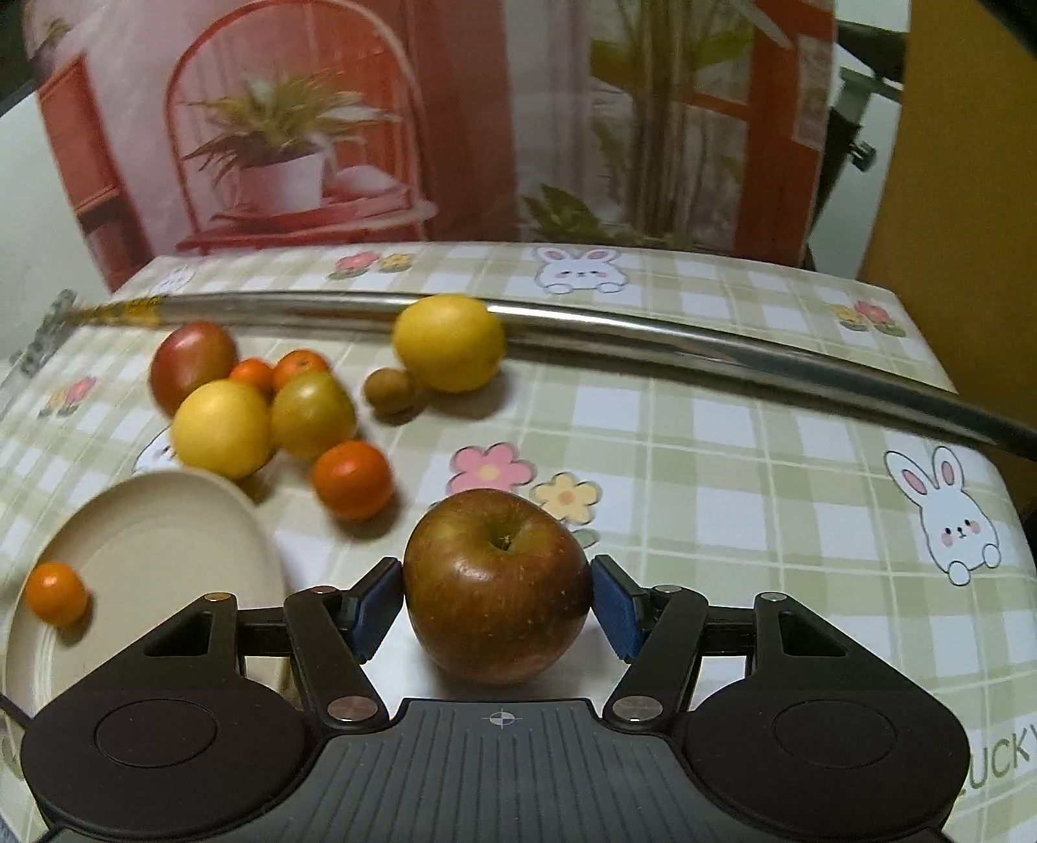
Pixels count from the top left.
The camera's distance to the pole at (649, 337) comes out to 25.5 cm.
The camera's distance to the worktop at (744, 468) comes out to 22.1 cm.
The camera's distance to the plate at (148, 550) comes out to 20.8 cm.
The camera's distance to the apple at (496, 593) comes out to 11.9 cm.
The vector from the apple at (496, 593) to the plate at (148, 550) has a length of 20.9 cm.
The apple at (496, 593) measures 5.2 cm across.
